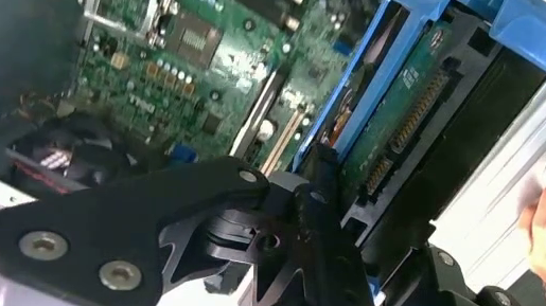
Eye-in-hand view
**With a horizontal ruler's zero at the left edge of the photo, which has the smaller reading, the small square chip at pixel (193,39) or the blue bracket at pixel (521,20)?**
the small square chip

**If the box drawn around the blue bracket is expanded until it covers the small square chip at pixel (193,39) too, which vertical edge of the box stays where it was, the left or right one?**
right

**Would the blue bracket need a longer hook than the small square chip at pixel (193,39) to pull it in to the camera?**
no

